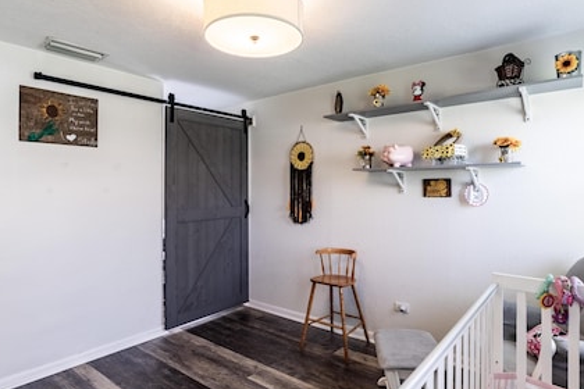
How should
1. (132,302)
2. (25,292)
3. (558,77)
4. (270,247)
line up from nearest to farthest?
(558,77) < (25,292) < (132,302) < (270,247)

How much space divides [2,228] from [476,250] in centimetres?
339

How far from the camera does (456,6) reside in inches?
75.3

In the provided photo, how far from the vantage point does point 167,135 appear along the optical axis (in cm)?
335

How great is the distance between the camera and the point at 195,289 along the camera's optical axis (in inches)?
141

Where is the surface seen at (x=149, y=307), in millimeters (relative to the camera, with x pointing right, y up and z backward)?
(-1320, -1052, -3256)

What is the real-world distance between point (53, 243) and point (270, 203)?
2.05 meters

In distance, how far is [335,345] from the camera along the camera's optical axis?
3073 millimetres

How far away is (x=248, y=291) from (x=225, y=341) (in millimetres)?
984

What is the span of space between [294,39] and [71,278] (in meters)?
2.49

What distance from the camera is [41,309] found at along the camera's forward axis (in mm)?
2609

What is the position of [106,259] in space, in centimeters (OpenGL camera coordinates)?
(-156, -54, -296)

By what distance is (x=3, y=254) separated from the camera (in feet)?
7.99

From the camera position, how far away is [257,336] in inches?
128

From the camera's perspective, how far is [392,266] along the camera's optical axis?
303 centimetres

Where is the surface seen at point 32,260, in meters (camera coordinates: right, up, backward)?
(-1.88, -0.48, -2.56)

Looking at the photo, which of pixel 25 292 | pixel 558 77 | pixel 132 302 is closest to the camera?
pixel 558 77

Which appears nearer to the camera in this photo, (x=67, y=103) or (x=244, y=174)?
(x=67, y=103)

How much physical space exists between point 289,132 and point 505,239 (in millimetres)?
2254

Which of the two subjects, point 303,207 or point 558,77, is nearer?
point 558,77

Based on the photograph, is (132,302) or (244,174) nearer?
(132,302)

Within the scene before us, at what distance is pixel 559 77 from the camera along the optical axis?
2061 mm

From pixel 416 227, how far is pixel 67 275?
2.82m
